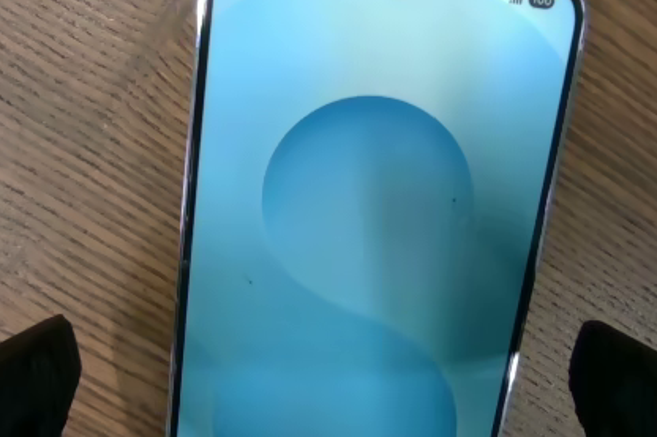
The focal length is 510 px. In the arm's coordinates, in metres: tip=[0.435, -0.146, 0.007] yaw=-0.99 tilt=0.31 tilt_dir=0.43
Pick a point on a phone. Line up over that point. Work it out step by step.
Phone: pixel (364, 197)
Spot straight below the gripper: (325, 323)
Offset right in the picture ≈ 0.008 m
Offset up in the picture ≈ 0.026 m
Picture right, in the arm's axes = (cos(yaw), sin(yaw)) = (cos(-0.99), sin(-0.99)) = (0.549, -0.836)
Picture up, in the arm's axes = (-sin(yaw), cos(yaw)) = (0.836, 0.549)
Move = offset right × picture right + offset up × picture up = 0.008 × (0.549, -0.836) + 0.026 × (0.836, 0.549) = (0.026, 0.008) m
New position = tip + move = (0.435, -0.146) + (0.026, 0.008) = (0.461, -0.138) m
Distance to move = √(0.026² + 0.008²) = 0.027 m
Lined up already (within 0.02 m)? 0.027 ≥ 0.02, so no
